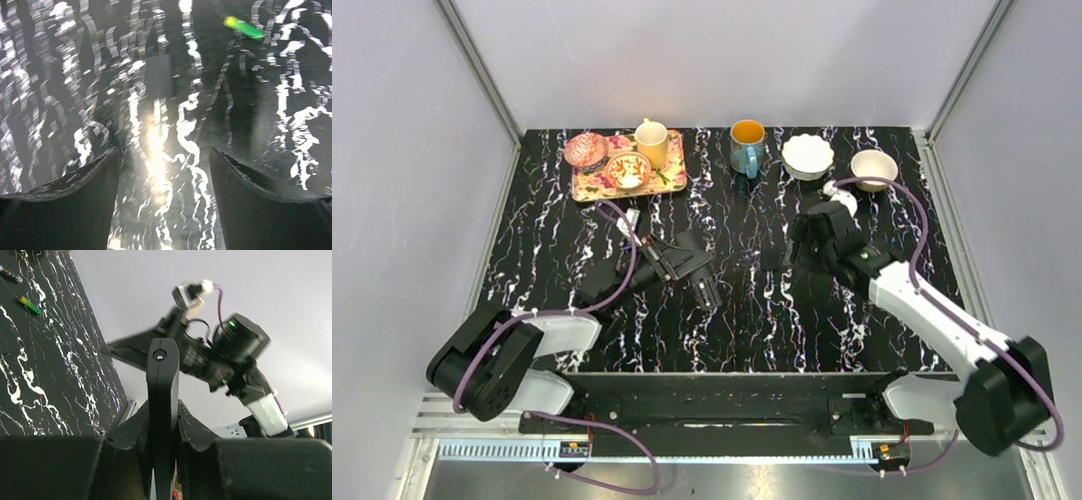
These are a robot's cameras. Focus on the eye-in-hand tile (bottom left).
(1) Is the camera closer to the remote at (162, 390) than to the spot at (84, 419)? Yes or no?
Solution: yes
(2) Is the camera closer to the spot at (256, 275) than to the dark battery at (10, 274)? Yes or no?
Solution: no
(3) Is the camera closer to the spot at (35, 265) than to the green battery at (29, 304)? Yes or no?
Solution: no
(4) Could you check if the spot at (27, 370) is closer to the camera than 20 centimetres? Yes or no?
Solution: no
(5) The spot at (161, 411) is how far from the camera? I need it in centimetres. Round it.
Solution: 8 centimetres
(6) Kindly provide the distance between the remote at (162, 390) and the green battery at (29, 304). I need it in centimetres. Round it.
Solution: 39 centimetres
